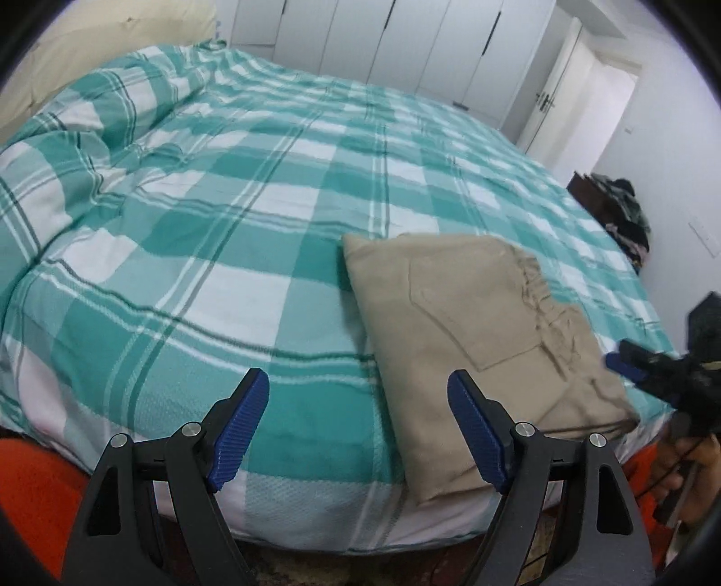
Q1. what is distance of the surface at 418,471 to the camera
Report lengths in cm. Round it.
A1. That's 13 cm.

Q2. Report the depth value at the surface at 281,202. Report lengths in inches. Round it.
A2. Somewhere near 13 in.

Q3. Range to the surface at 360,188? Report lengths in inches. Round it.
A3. Maybe 15 in.

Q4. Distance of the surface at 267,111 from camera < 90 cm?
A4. yes

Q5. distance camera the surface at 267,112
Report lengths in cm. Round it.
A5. About 53 cm from the camera.

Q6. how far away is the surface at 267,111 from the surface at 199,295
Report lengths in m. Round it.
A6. approx 0.57 m

